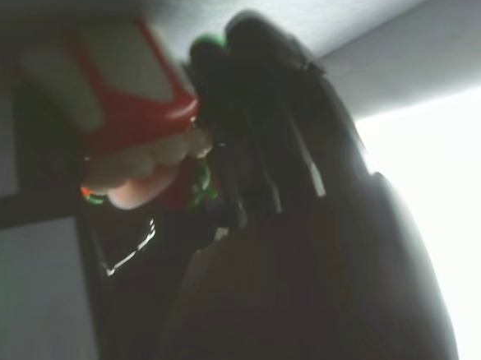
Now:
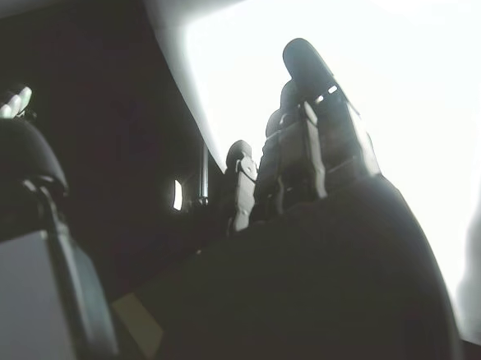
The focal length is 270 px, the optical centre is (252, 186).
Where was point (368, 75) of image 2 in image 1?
[455, 201]
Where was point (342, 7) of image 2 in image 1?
[412, 140]
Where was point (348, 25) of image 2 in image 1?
[421, 155]
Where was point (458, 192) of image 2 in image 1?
out of view
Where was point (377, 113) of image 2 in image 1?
[475, 239]
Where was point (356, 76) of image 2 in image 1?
[440, 202]
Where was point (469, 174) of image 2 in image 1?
out of view
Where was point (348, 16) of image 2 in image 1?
[420, 148]
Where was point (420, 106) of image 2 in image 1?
out of view
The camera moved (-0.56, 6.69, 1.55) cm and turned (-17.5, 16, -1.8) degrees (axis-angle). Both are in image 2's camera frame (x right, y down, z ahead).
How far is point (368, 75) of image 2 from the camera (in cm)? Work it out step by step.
Same point in image 1: (455, 201)
Lens distortion: small
With the camera's turn undone = (455, 201) rotated by (17.5, -16, 1.8) degrees = (359, 125)
Disparity in y = 125 − 75 = 50 px
Pixels from centre = 125 − 186 = -61 px
Depth = (focal length × move down − pixels from centre × move ahead) / disparity = (270 × 6.69 − (-61) × 1.55) / 50 = (1806.3 − (-94.55)) / 50 = 1900.85 / 50 = 38.0 cm
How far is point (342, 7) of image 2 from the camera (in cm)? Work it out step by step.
Same point in image 1: (412, 140)
Lens distortion: small
With the camera's turn undone = (412, 140) rotated by (17.5, -16, 1.8) degrees = (335, 63)
Disparity in y = 63 − 7 = 56 px
Pixels from centre = 63 − 186 = -123 px
Depth = (focal length × move down − pixels from centre × move ahead) / disparity = (270 × 6.69 − (-123) × 1.55) / 56 = (1806.3 − (-190.65)) / 56 = 1996.95 / 56 = 35.7 cm
